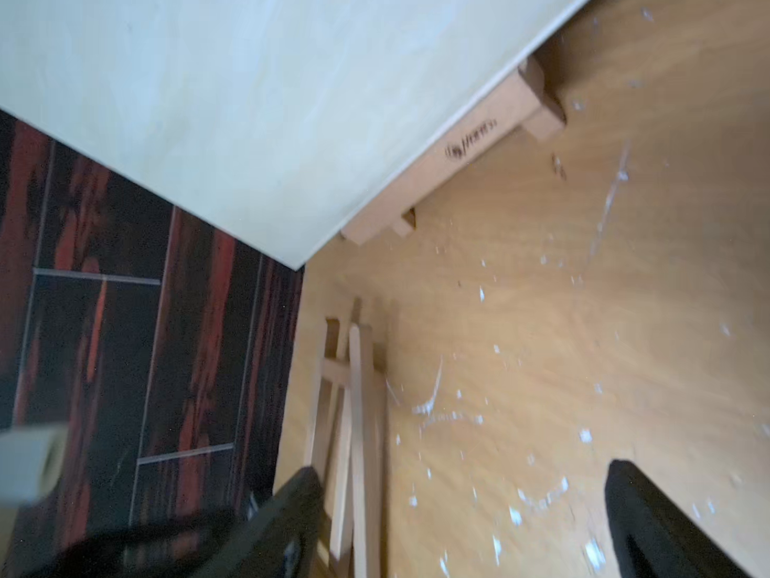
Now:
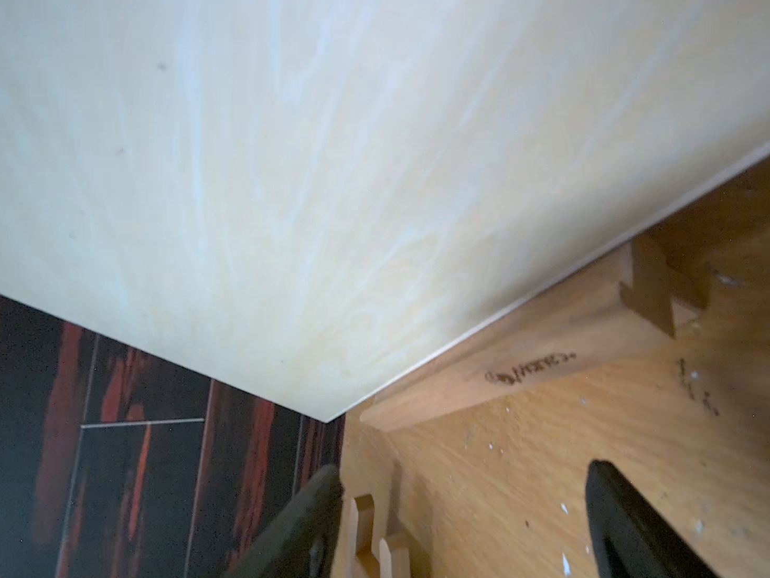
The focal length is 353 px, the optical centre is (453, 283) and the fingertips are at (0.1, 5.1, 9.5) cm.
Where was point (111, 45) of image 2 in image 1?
out of view
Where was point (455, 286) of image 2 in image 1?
[432, 90]
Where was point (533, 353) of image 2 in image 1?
[475, 122]
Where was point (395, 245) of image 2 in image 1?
[401, 52]
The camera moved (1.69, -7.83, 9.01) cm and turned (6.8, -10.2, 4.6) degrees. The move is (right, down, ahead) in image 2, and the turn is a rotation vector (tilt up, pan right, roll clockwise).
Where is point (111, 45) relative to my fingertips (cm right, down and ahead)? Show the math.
Same point in image 1: out of view, so can't triangulate
Depth by eye: about 7.6 cm
Right of the camera: about -7.4 cm
Down from the camera: about -4.8 cm
Offset = (right, down, depth) - fingertips = (-7.4, -4.8, 7.6) - (0.1, 5.1, 9.5) = (-7.5, -9.9, -1.9) cm
Would the fingertips close on that exact spot? no
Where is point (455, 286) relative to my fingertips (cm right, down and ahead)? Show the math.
Same point in image 1: (432, 90)
Lens distortion: small, but non-square pixels can throw off triangulation
Depth by eye: about 12.6 cm
Right of the camera = (x - centre x) * depth / focal length = (455 - 453) * 12.6 / 353 = 0.1 cm
Down from the camera = (y - centre y) * depth / focal length = (286 - 283) * 12.6 / 353 = 0.1 cm
Offset = (right, down, depth) - fingertips = (0.1, 0.1, 12.6) - (0.1, 5.1, 9.5) = (0.0, -5.0, 3.1) cm
Would the fingertips close on that exact spot? no
